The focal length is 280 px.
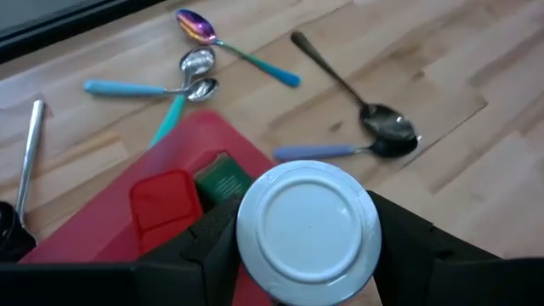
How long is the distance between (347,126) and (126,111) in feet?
0.842

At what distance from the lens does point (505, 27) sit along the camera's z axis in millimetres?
409

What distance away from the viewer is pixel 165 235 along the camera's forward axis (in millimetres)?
190

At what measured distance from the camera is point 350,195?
0.086 m

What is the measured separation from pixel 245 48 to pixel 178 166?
0.620 feet

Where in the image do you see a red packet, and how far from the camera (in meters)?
[166, 204], 0.198 meters

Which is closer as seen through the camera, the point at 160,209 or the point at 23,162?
the point at 160,209

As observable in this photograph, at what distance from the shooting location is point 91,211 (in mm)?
206

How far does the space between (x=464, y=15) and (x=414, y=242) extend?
0.486m

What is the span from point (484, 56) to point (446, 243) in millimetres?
442

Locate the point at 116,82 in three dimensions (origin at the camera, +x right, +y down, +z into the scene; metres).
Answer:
(-0.188, -0.087, 0.323)

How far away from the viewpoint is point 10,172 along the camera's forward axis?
277 millimetres

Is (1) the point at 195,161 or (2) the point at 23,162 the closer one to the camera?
(1) the point at 195,161

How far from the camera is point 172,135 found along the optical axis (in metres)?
0.239

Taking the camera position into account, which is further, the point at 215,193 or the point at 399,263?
the point at 215,193

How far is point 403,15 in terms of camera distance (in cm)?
40.0

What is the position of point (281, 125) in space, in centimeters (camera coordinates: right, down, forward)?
(0.9, -3.5, 32.2)

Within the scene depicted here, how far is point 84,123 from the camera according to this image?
0.302 meters
